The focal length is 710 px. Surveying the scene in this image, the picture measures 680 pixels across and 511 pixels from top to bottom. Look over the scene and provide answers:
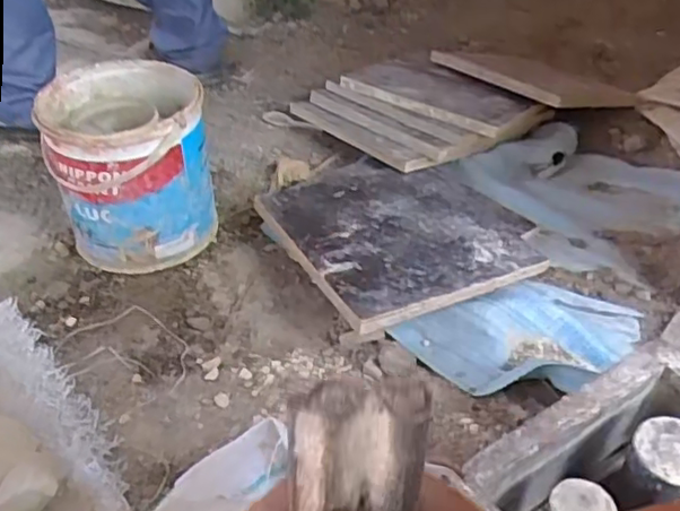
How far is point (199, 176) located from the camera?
789 mm

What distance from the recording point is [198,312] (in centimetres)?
78.6

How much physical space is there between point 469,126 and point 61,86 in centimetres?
49.4

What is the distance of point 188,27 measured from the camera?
3.586ft

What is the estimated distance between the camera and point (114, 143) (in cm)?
70.4

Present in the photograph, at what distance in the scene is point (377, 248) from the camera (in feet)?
2.561

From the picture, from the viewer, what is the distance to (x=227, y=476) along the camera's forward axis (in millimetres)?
631

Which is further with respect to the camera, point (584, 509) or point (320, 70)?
point (320, 70)

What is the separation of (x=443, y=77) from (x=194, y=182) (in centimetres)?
44.7

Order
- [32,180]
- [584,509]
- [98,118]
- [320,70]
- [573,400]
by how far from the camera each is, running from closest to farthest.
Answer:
1. [584,509]
2. [573,400]
3. [98,118]
4. [32,180]
5. [320,70]

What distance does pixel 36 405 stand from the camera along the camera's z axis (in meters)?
0.675

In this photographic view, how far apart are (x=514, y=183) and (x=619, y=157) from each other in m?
0.201

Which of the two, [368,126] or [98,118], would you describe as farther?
[368,126]

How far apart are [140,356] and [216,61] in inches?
22.59

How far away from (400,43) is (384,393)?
123.5cm

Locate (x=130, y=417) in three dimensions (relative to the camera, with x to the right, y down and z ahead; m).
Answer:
(-0.200, 0.155, 0.679)

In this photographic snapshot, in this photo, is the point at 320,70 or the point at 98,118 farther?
the point at 320,70

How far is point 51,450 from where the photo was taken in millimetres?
616

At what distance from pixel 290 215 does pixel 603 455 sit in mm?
405

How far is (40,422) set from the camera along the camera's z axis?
26.12 inches

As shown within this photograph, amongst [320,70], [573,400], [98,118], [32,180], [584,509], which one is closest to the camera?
[584,509]

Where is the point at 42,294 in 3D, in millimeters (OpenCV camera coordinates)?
(-329, 43, 788)

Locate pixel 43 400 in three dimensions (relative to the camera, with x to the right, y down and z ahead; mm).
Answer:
(-281, 138, 675)
